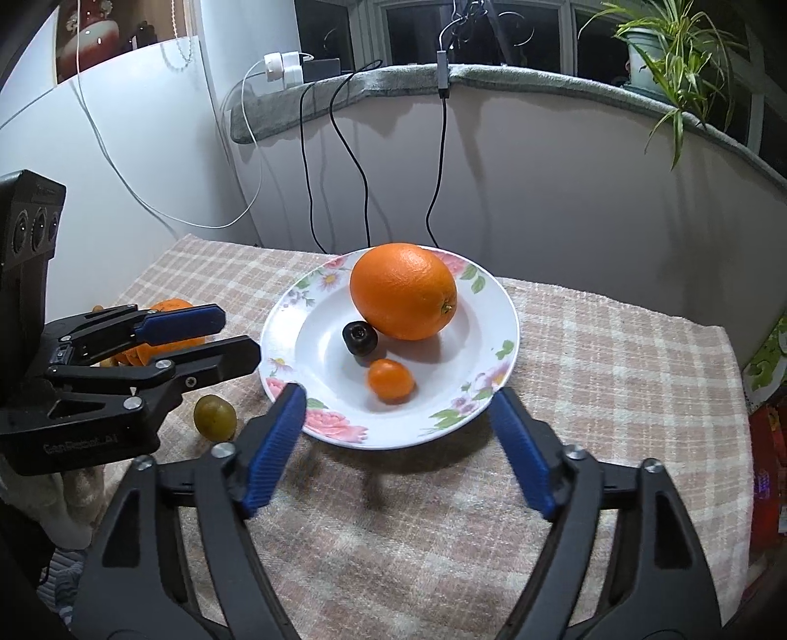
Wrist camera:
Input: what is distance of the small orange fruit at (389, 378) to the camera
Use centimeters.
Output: Maybe 17.8 cm.
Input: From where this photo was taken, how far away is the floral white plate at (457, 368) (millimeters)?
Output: Its depth is about 196 mm.
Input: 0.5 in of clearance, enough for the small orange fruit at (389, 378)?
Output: no
